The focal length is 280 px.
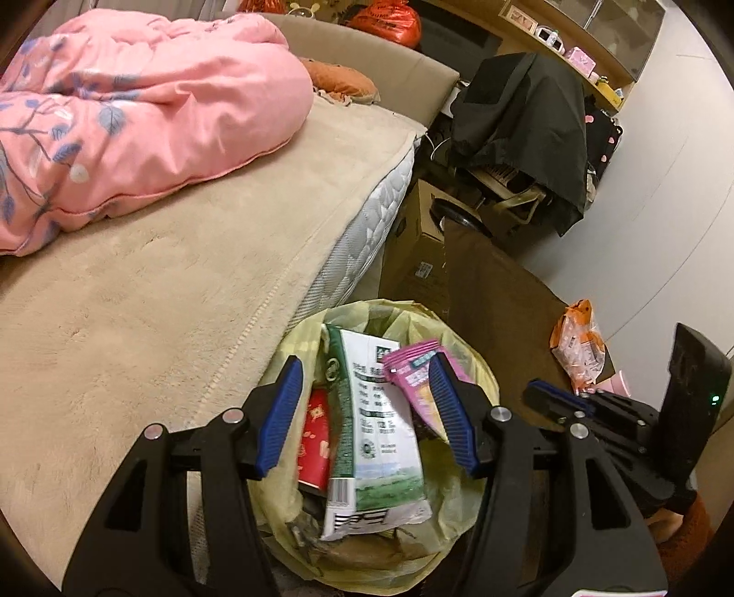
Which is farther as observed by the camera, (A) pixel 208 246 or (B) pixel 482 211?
(B) pixel 482 211

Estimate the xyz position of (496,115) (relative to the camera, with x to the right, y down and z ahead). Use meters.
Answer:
(0.514, -0.684, 0.842)

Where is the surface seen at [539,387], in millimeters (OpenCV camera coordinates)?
(132, 71, 172)

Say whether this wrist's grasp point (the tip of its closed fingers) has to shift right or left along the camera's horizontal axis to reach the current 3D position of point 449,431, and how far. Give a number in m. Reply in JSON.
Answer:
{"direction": "right", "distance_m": 0.030}

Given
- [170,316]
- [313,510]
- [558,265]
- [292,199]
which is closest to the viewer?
[313,510]

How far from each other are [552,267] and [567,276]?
0.167 metres

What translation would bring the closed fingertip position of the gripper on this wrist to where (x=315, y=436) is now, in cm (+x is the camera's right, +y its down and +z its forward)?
(-3.0, 5.7, 3.2)

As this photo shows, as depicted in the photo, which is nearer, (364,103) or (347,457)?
(347,457)

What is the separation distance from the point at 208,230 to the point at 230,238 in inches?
0.86

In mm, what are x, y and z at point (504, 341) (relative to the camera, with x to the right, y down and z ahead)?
(158, 54, 284)

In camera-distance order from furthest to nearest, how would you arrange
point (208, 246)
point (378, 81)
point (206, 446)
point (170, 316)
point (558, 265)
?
point (558, 265), point (378, 81), point (208, 246), point (170, 316), point (206, 446)

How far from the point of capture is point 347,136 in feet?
1.754

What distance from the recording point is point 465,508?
15.0cm

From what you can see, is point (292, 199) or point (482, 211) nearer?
point (292, 199)

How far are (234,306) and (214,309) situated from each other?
0.015 meters

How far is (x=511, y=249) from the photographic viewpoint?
179.7cm

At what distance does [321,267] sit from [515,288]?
303 mm

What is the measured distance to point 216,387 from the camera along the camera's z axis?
0.462ft

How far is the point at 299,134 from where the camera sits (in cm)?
44.6

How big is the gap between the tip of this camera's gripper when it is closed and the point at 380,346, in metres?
0.088

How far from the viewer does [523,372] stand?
10.43 inches

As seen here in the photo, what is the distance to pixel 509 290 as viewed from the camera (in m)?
0.370

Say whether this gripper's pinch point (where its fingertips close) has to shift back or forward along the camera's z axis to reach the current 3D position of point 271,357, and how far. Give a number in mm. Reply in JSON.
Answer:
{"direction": "forward", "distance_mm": 45}

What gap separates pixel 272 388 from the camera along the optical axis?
3.65 inches

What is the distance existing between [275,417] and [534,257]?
1.812 meters

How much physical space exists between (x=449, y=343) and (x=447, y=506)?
15.1cm

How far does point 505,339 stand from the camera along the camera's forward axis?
0.944 ft
